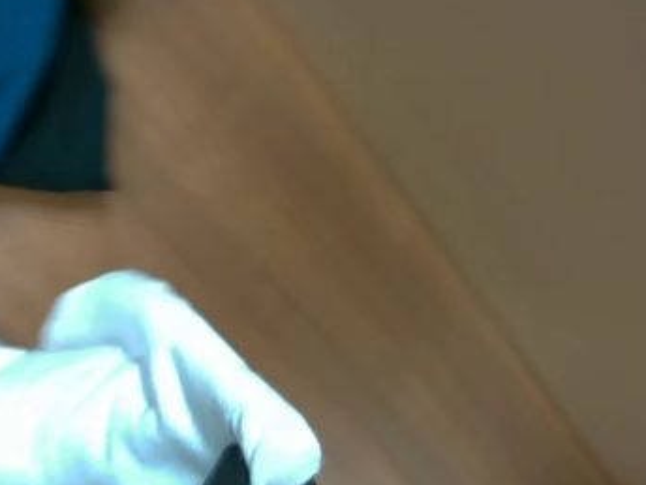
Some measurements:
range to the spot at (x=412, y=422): 62.6 cm
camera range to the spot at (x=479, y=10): 49.7 cm
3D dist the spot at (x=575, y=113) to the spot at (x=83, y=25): 38.4 cm
